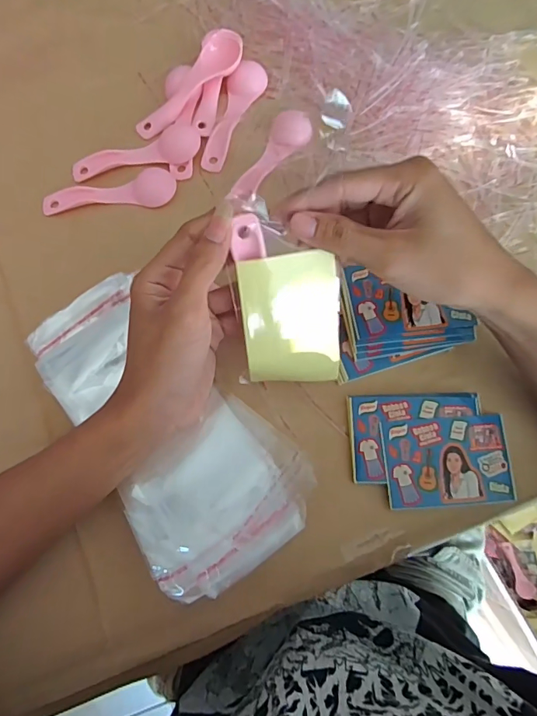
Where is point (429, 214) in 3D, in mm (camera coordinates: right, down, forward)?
(84, -77, 237)

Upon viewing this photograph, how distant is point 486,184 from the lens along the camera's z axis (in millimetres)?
369

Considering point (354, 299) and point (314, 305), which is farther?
point (354, 299)

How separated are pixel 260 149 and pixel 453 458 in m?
0.29

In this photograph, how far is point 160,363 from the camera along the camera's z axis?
233 mm

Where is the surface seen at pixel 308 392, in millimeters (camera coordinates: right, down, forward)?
(28, 25, 329)

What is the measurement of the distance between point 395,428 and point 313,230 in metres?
0.16

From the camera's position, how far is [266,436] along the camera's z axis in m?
0.29

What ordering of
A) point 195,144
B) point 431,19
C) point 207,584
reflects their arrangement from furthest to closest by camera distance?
point 431,19 > point 195,144 > point 207,584

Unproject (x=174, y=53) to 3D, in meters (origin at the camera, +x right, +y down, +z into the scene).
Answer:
(-0.090, -0.290, 0.397)

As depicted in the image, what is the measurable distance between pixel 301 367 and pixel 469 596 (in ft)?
1.58

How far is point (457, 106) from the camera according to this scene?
0.38m

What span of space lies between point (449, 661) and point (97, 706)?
1048mm

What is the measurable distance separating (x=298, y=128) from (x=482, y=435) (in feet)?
0.95

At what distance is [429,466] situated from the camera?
1.046ft

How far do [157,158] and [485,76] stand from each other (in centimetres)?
29.1

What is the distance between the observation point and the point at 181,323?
0.23m

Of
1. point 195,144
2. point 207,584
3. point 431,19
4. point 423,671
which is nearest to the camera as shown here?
point 207,584

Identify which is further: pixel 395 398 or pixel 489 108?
pixel 489 108

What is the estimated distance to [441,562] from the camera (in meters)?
0.58

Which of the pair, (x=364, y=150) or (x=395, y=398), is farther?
(x=364, y=150)

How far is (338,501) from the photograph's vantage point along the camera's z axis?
0.32 meters

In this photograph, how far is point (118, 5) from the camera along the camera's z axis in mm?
403
